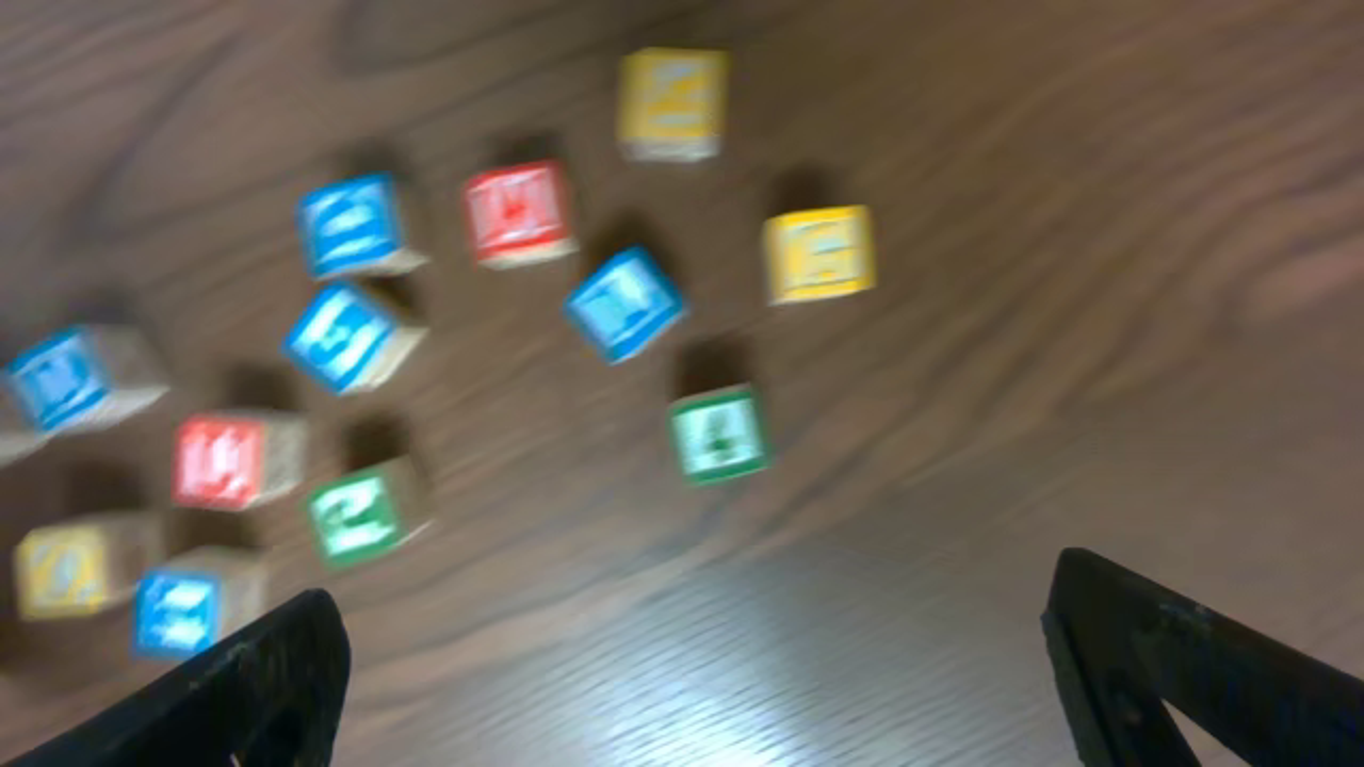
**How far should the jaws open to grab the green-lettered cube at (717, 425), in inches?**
Somewhere near 1.3 in.

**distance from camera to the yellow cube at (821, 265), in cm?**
About 25.2 cm.

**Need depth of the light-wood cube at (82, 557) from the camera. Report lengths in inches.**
It's about 10.4 in away.

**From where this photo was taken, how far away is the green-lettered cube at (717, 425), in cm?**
It's roughly 25.4 cm from the lens.

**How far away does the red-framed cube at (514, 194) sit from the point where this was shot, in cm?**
Roughly 25.3 cm from the viewpoint.

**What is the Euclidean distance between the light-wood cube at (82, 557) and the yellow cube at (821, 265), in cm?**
30.2 cm

